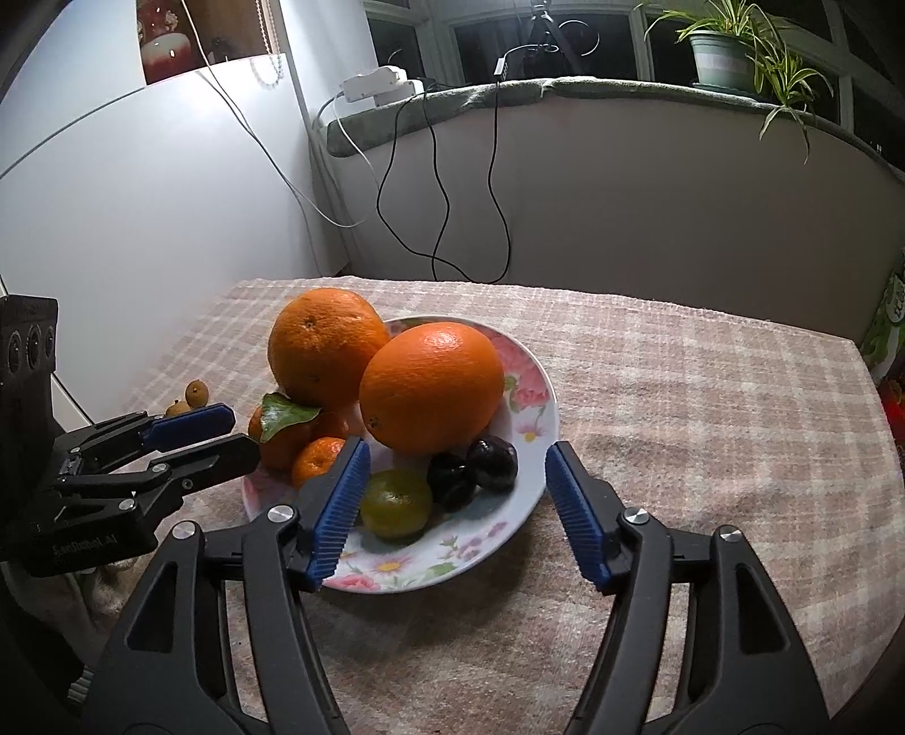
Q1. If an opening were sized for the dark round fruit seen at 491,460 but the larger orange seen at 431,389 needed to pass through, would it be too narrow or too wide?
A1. Too narrow.

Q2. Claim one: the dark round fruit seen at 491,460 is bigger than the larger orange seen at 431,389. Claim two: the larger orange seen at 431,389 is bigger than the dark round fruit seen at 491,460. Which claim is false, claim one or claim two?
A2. Claim one.

